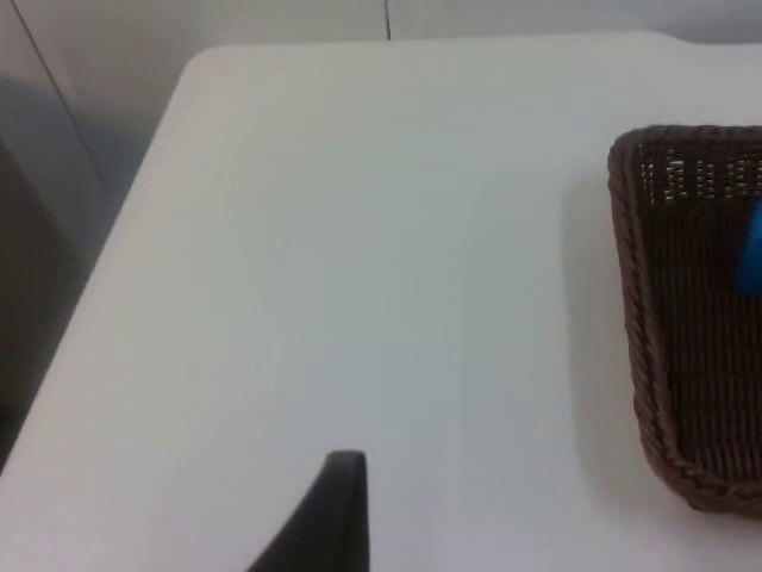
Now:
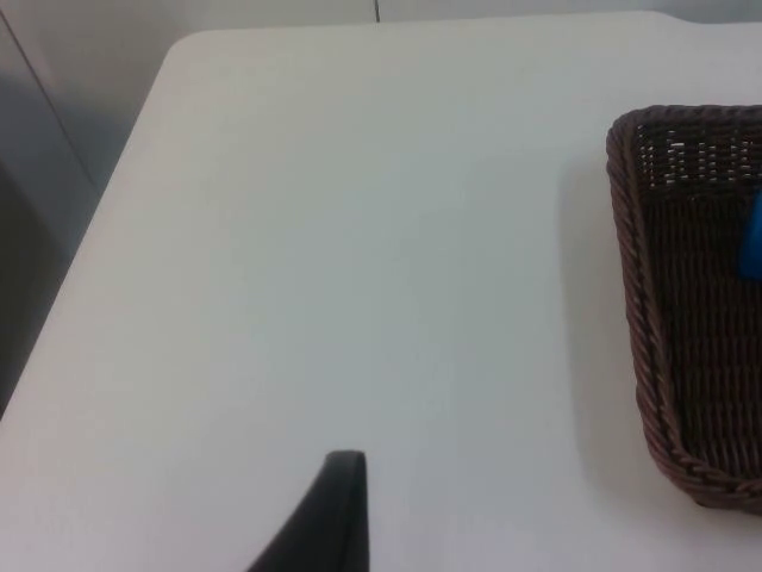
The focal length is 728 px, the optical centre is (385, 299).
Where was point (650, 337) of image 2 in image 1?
[647, 347]
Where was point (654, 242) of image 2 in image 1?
[653, 256]
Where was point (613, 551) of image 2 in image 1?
[610, 550]
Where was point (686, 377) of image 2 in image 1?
[682, 385]
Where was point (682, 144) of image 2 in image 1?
[681, 162]
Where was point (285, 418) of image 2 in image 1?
[297, 421]
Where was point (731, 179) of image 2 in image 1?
[728, 196]
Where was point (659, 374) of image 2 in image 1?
[655, 382]
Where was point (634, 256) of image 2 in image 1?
[632, 269]
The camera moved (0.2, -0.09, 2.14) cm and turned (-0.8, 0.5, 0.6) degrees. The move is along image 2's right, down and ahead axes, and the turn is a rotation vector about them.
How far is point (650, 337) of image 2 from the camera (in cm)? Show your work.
In image 1: (647, 347)
Lens distortion: small
Corrected for the turn = (647, 347) rotated by (0.8, -0.5, -0.6) degrees = (640, 334)
Parallax in x = 640 − 650 = -10 px
Pixels from centre = 640 − 385 = 255 px
Depth = (focal length × move right − pixels from centre × move ahead) ÷ parallax = (728 × 0.2 − 255 × 2.14) ÷ (-10) = (145.6 − 545.7) ÷ (-10) = -400.1 ÷ (-10) = 40.0 cm
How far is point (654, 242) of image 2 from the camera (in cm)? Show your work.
In image 1: (653, 256)
Lens distortion: small
Corrected for the turn = (653, 256) rotated by (0.8, -0.5, -0.6) degrees = (646, 243)
Parallax in x = 646 − 654 = -8 px, too small to triangulate
Depth by eye ≈ 51.6 cm
